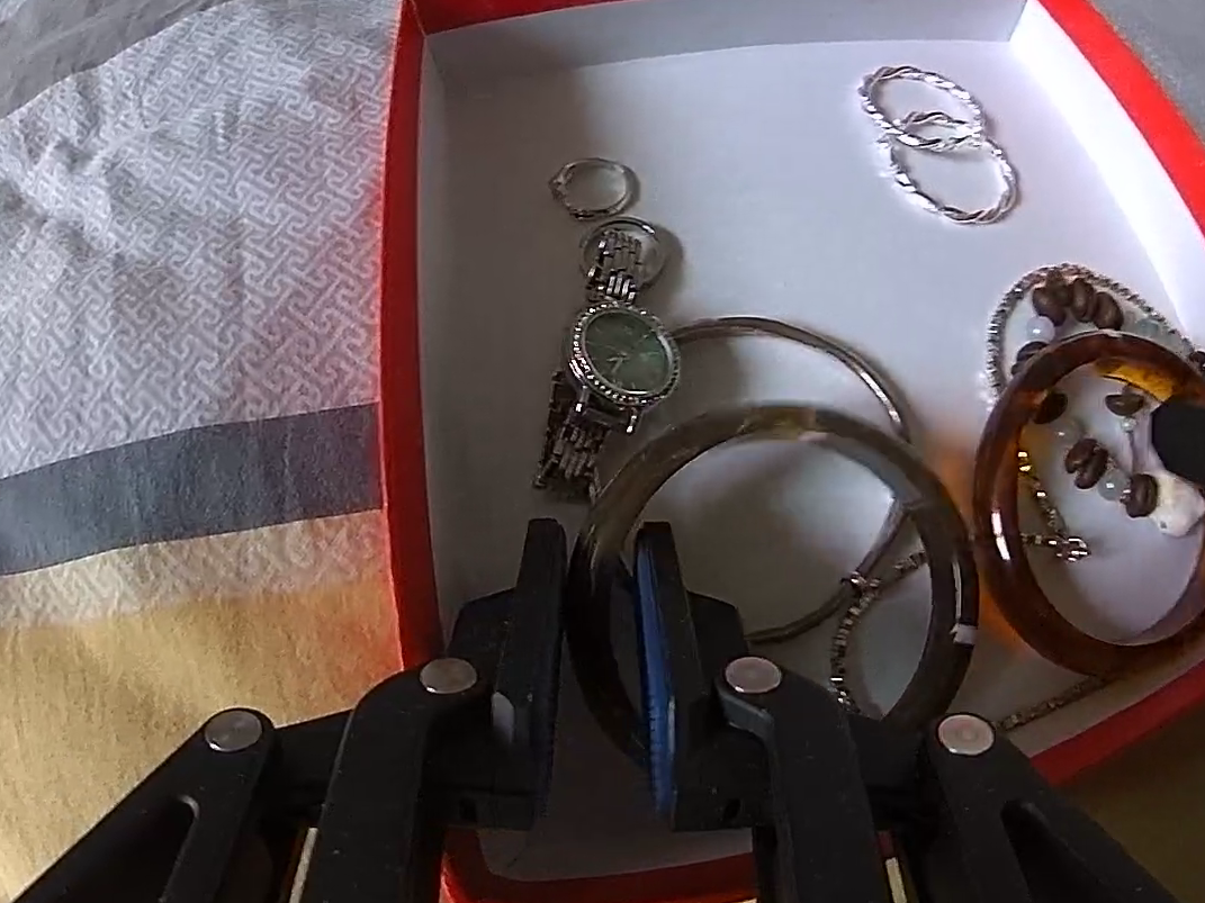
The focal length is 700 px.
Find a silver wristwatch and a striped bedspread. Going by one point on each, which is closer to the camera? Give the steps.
Silver wristwatch: at (622, 361), depth ~ 13.5 cm
Striped bedspread: at (28, 270), depth ~ 15.7 cm
Depths: 13.5 < 15.7
Answer: silver wristwatch
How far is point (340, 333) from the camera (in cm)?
14.5
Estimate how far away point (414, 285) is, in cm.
12.7
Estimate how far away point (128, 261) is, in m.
0.156
